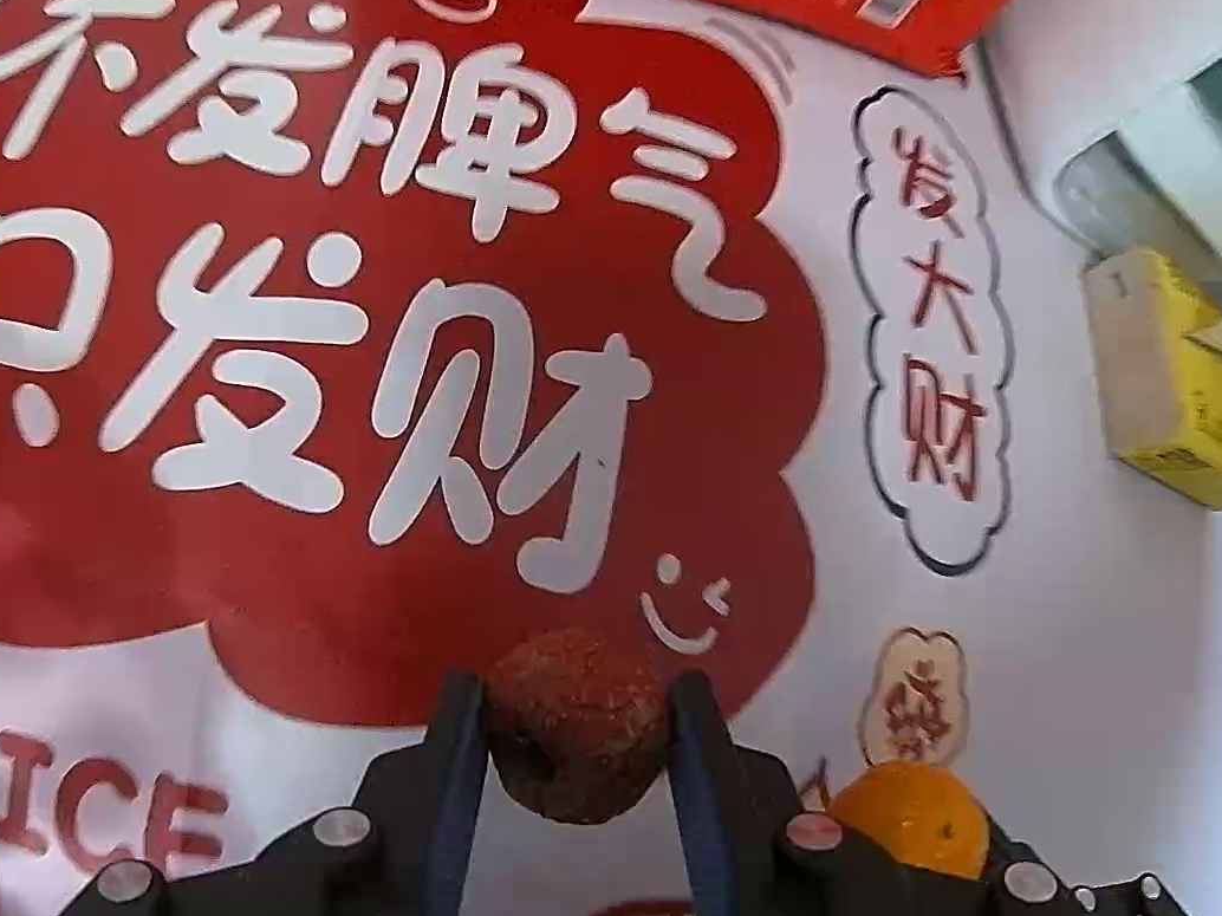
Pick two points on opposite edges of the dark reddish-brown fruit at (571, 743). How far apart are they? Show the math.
Physical span ≈ 3.4 cm
Opposite edges: (565, 823), (581, 626)
Span in the image = sqrt((581 - 565)^2 + (823 - 626)^2) = 198 px
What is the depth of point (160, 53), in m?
0.18
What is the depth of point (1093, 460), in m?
0.27
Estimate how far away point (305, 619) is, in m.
0.17
